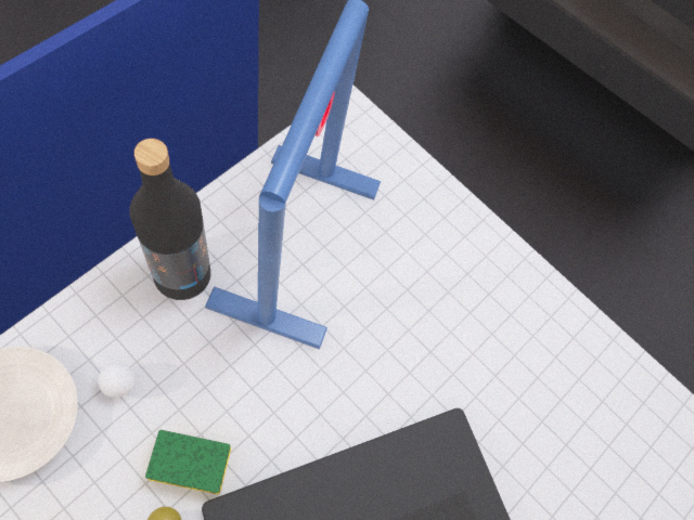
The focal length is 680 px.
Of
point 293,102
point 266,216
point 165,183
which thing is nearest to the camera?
point 266,216

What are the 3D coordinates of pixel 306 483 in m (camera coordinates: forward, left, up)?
(0.808, 0.049, -0.268)

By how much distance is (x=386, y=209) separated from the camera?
3.229 ft

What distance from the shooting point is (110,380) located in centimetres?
79.9

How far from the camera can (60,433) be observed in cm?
79.2

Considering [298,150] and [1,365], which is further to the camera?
[1,365]

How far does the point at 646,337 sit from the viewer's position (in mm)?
1630

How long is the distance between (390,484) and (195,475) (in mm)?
232

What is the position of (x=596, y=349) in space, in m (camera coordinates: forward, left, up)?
(0.938, -0.347, -0.124)

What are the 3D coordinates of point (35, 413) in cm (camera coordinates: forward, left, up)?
(80.9, 37.3, -18.4)

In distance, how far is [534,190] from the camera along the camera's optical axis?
5.768ft

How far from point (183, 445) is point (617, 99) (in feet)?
5.32

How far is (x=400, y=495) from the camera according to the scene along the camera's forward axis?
0.82 meters

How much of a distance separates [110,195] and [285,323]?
1.766 ft

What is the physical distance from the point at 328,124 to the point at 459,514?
51.0cm

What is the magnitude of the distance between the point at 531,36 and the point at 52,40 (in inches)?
57.82

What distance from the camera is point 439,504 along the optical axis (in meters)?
0.82

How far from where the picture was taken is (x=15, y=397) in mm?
814

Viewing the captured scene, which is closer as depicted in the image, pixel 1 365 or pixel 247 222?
pixel 1 365

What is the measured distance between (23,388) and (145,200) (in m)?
0.31

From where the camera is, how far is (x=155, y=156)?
0.63 metres

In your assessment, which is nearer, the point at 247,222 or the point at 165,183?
the point at 165,183

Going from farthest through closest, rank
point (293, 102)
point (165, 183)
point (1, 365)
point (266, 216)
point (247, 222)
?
point (293, 102)
point (247, 222)
point (1, 365)
point (165, 183)
point (266, 216)
